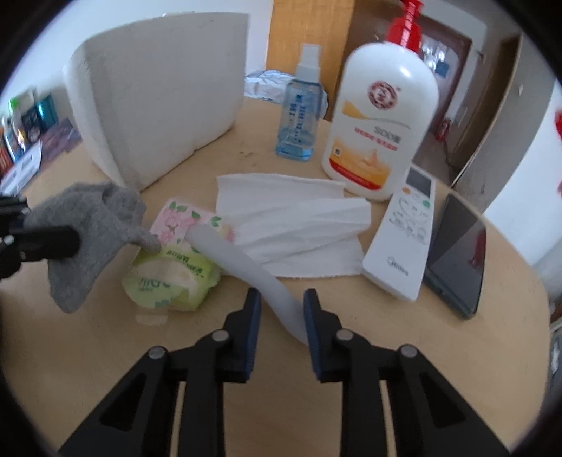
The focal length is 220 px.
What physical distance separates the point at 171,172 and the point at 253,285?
0.524 ft

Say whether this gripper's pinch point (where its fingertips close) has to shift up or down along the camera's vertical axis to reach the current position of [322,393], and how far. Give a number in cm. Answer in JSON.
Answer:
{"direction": "down", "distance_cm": 5.4}

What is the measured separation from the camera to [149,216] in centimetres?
16.3

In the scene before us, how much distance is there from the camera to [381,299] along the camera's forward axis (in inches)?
5.54

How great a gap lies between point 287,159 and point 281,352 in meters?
0.192

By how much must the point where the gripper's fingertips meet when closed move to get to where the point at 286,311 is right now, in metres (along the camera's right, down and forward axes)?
(0.002, 0.004, -0.013)

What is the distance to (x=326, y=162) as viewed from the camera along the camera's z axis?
20.4cm

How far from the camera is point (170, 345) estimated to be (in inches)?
4.26

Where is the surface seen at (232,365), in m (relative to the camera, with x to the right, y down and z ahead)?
(-0.017, 0.044, 0.065)

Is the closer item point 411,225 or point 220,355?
point 220,355

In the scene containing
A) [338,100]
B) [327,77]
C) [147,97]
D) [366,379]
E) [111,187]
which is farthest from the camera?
[327,77]

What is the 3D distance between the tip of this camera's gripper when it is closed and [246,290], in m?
0.025

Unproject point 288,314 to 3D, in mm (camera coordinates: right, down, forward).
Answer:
(4, 42, 116)

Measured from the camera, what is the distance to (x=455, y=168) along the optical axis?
1933 mm

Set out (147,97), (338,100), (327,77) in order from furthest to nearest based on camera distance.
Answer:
(327,77) → (338,100) → (147,97)

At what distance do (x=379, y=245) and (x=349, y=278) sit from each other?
3.3cm

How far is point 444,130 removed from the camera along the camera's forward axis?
2.338m

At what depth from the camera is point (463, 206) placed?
207mm

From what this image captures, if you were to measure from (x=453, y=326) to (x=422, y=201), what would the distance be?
125 mm

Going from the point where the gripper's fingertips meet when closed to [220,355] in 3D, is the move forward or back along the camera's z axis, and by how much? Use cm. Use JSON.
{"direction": "back", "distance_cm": 6.0}

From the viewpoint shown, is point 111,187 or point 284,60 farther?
point 284,60

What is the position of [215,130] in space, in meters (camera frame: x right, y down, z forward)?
(-0.080, -0.130, 0.227)

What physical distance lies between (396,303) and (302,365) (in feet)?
0.271

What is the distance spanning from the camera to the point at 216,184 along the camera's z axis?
19.3 cm

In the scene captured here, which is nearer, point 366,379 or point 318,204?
point 366,379

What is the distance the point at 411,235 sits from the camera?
15.4cm

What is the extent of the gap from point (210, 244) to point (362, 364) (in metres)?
0.100
